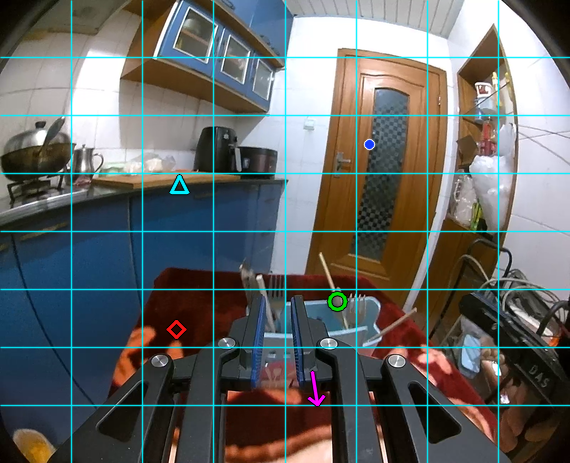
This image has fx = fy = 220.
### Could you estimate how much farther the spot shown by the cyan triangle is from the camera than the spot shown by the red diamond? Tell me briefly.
34.7 cm farther.

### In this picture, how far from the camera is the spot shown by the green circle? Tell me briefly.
About 27.9 cm.

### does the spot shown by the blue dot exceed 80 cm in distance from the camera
yes

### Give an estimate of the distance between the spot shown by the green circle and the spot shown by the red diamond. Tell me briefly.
About 27.0 cm apart.

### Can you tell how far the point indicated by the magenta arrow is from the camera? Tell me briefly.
Roughly 23.6 cm.

